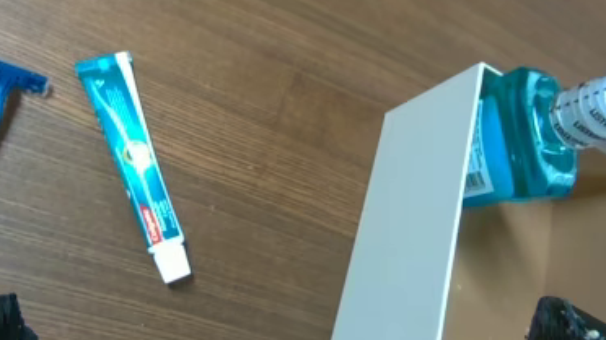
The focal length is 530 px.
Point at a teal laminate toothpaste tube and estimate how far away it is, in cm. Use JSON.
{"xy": [105, 72], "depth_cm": 32.3}
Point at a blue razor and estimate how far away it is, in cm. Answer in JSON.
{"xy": [10, 77], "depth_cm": 29.7}
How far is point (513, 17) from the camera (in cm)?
51.4
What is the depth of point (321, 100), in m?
0.393
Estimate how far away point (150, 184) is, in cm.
30.6
